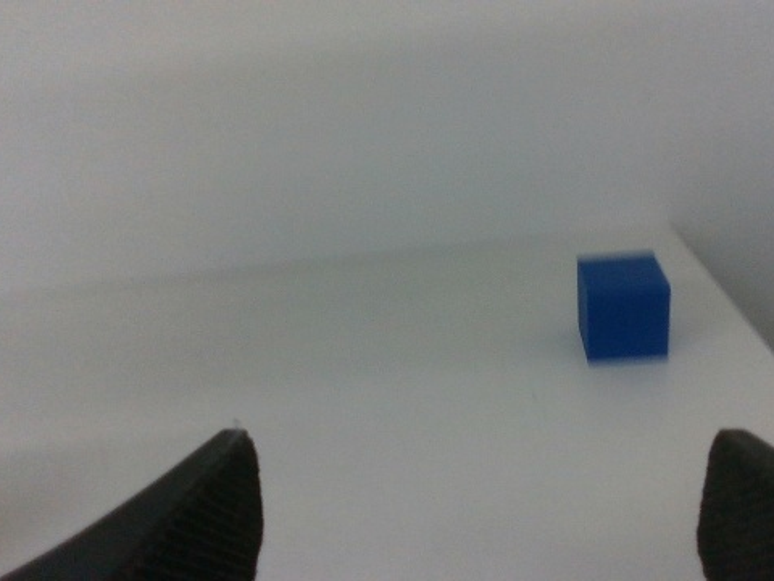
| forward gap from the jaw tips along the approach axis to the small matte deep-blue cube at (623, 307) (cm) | 31.3 |
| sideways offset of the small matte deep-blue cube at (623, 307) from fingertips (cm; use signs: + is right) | 10.4 |
